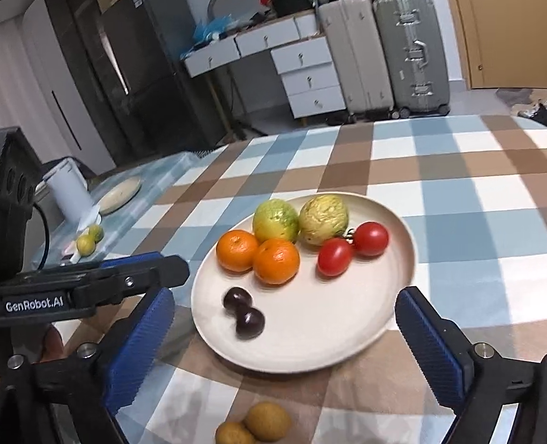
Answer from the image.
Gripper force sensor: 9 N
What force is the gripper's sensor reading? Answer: The gripper's force sensor is reading 9 N.
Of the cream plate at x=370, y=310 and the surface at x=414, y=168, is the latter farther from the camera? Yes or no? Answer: yes
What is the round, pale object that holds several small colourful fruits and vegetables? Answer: A plate
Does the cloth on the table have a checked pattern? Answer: Yes, the cloth has a checked pattern.
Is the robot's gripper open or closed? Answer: Open
